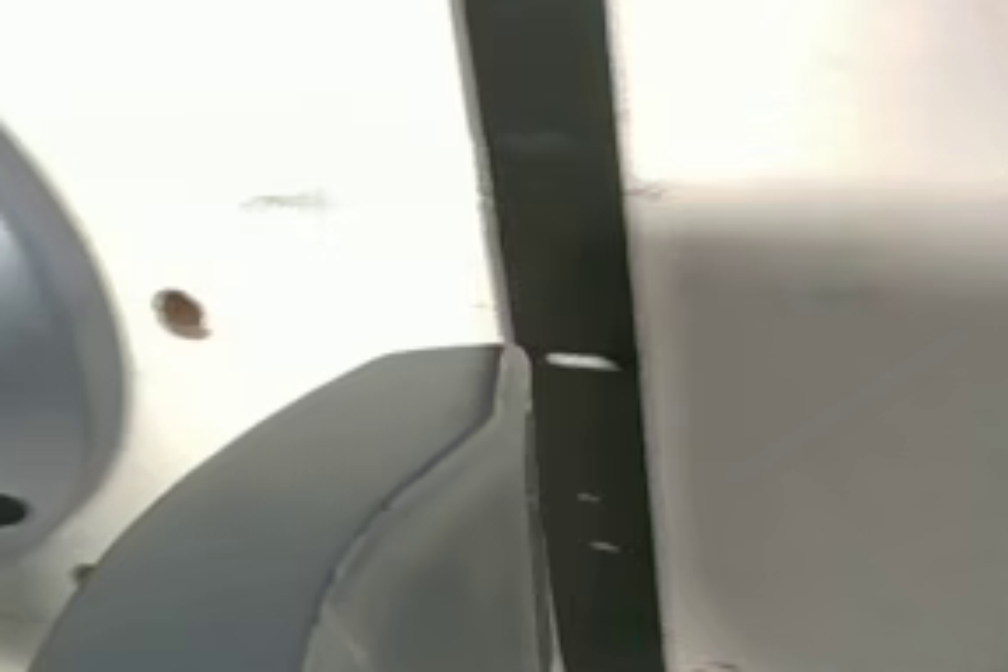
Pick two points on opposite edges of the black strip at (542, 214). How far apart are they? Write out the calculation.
Physical size: about 1.9 cm
Edges: (486, 219), (626, 207)
Size in pixels = sqrt((626 - 486)^2 + (219 - 207)^2) = 141 px
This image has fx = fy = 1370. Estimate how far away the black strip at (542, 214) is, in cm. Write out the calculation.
Depth = focal length * physical size / size in pixels = 1370 * 1.9 / 141 = 18.5 cm
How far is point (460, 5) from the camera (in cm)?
16.7
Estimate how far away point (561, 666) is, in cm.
23.5
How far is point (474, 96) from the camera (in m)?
0.17
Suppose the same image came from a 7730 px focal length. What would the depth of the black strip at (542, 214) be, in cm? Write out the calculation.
Depth = focal length * physical size / size in pixels = 7730 * 1.9 / 141 = 104.2 cm
